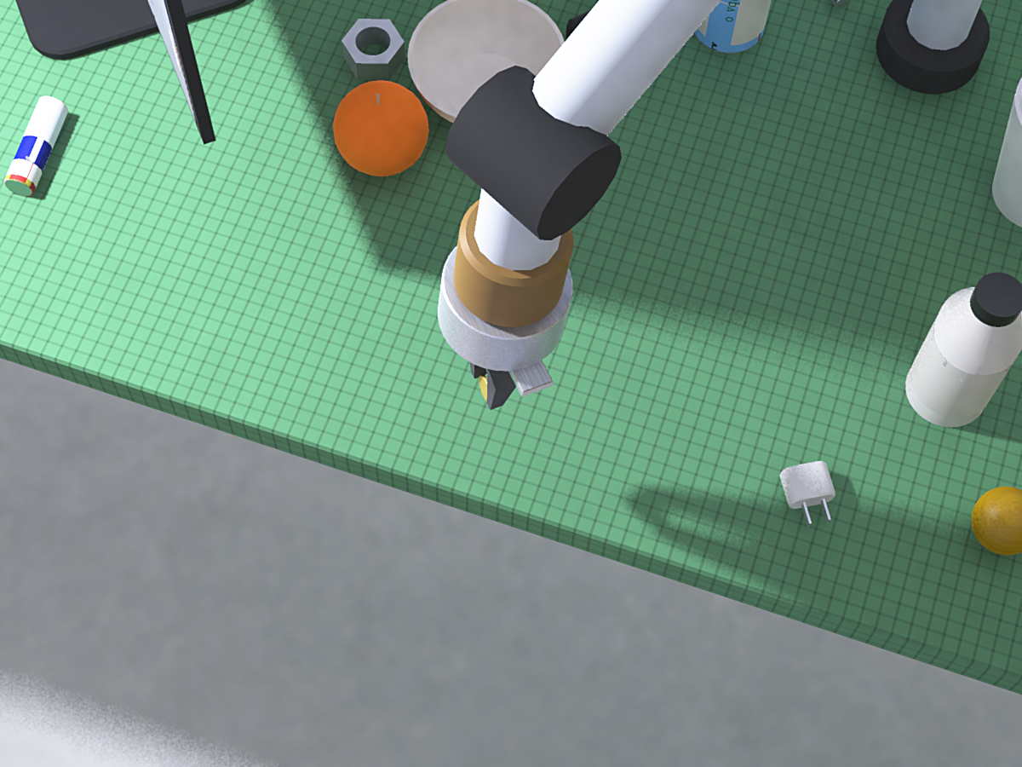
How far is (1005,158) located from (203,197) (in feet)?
1.786

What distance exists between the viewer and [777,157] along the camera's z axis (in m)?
1.221

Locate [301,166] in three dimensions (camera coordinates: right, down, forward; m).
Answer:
(-0.146, -0.151, 1.211)

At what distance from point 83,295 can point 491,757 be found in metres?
0.877

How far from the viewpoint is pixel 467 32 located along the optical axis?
1.243m

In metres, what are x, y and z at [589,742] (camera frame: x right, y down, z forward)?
(0.085, 0.387, 1.871)

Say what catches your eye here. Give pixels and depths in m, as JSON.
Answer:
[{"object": "battery", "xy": [36, 146], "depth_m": 1.191}, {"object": "bowl", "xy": [477, 48], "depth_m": 1.248}]

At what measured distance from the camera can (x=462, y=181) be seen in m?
1.208

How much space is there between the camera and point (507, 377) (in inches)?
38.60

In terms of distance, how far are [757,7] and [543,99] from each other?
450 millimetres

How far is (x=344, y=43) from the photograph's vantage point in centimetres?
123.2

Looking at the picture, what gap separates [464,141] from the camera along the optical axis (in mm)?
817

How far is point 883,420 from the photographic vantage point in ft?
3.723

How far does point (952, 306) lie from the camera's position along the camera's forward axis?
1056 millimetres

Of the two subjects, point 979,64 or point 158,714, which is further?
point 158,714

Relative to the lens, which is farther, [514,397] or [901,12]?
[901,12]

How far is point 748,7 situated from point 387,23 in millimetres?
255

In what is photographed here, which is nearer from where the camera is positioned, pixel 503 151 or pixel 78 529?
pixel 503 151
